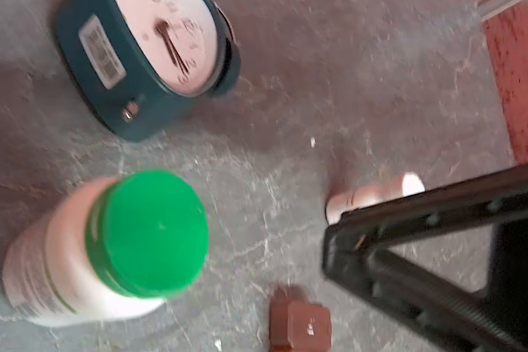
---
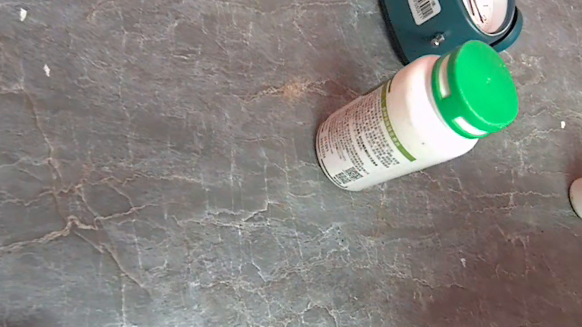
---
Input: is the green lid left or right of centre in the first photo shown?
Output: Left.
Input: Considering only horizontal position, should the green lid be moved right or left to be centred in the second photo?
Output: Left.
